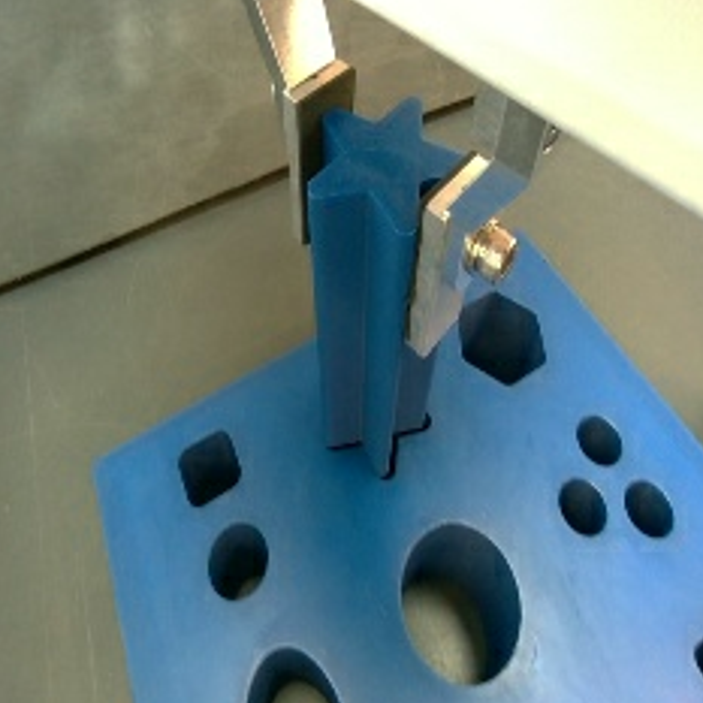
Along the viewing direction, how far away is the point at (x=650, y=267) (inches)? approx. 12.7 inches
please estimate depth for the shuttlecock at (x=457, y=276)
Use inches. no shuttlecock in this image
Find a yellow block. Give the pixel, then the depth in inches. not in this picture
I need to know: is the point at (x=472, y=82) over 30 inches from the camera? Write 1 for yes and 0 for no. 0
